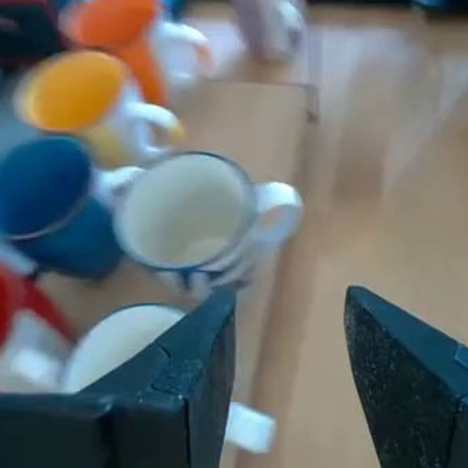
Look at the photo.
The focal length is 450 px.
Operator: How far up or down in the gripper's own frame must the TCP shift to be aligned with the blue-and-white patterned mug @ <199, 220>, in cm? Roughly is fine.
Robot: Down: 4 cm
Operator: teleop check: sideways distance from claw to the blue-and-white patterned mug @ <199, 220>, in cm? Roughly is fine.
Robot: Left: 4 cm
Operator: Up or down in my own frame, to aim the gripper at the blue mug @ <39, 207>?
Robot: Down
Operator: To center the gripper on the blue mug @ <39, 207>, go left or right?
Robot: Left
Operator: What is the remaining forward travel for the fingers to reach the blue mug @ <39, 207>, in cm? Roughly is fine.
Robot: 23 cm
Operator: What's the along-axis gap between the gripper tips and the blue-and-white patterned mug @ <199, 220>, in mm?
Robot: 175 mm
